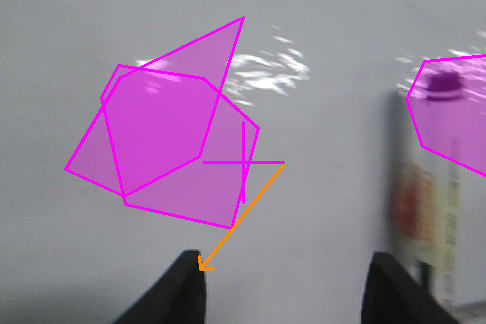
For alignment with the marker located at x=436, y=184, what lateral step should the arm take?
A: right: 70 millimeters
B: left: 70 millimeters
A
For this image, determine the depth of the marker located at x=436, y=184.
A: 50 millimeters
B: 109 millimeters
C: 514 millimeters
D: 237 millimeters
D
